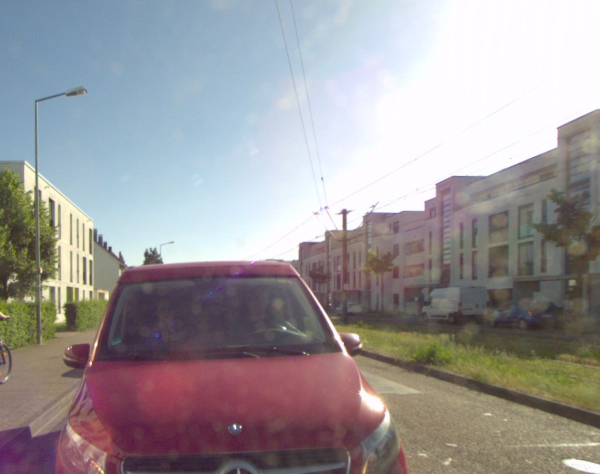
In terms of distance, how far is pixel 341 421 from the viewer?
8.08 ft

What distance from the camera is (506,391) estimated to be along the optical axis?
7.92 m

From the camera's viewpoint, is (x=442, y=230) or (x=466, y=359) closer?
(x=466, y=359)

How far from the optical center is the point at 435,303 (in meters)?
36.4

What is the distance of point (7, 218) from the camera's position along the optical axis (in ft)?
53.4

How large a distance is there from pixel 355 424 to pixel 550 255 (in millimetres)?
39401

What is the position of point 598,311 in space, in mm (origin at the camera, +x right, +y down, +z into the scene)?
(15724, 4400, 30543)

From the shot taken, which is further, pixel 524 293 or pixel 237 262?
pixel 237 262

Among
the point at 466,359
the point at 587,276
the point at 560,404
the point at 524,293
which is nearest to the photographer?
the point at 560,404

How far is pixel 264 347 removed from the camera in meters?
3.99

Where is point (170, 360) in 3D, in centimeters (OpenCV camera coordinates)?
(-110, 103, 380)

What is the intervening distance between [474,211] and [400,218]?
1761cm

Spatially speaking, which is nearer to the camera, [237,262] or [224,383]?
[224,383]

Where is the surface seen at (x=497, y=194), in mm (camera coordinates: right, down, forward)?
(16499, -3280, 48659)

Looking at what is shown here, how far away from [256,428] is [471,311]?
109 feet

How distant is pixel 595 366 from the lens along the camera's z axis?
12532mm

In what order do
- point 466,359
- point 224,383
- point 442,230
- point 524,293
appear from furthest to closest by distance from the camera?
point 442,230 → point 524,293 → point 466,359 → point 224,383

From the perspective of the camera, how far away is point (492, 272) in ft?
146

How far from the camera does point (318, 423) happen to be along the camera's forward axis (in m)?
2.40

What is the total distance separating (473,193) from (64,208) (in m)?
37.0

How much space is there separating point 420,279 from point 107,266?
124ft

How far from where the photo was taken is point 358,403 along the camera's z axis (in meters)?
2.67

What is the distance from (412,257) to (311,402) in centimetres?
6073
